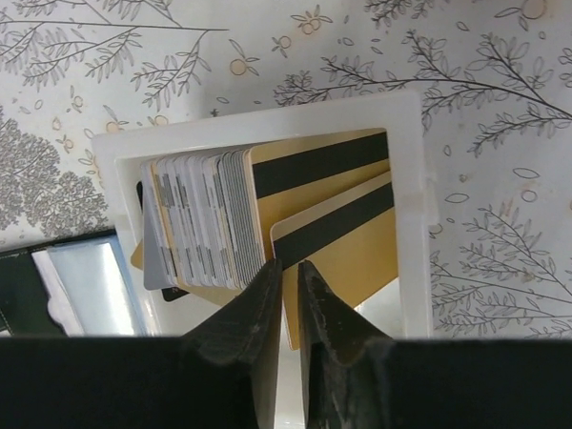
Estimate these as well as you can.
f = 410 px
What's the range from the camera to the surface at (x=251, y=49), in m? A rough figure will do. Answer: The camera is 0.21 meters from the surface at (x=251, y=49).
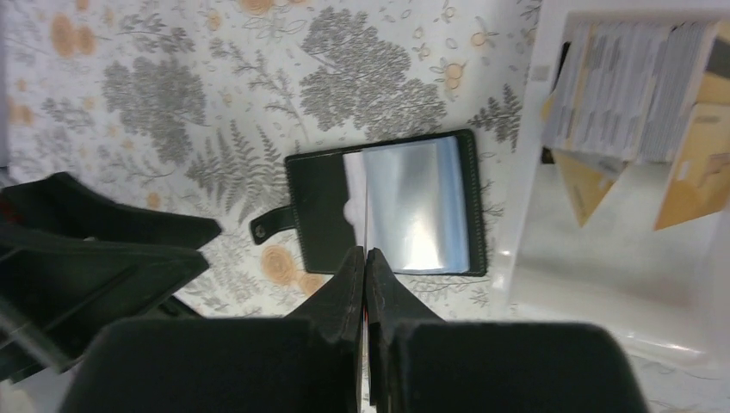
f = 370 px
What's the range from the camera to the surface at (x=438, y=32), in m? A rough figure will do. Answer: The camera is 0.25 meters from the surface at (x=438, y=32).
